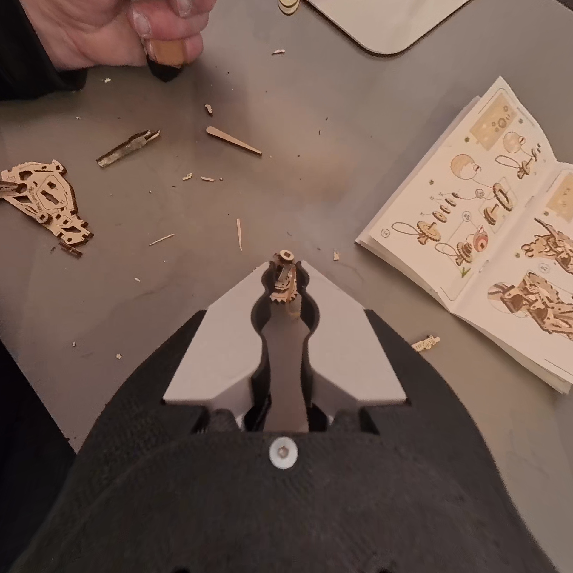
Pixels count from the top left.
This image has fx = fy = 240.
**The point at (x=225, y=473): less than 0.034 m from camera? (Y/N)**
N

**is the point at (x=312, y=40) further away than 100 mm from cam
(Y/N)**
Y

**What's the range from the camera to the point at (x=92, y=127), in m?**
Measured from the camera, the point at (x=92, y=127) is 0.212 m away.

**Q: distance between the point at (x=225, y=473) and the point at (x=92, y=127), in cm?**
The 3D distance between the point at (x=225, y=473) and the point at (x=92, y=127) comes to 28.9 cm.

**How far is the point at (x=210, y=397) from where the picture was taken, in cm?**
The distance from the camera to the point at (x=210, y=397) is 6.3 cm.

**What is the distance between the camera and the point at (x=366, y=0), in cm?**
The distance from the camera to the point at (x=366, y=0) is 23.5 cm.

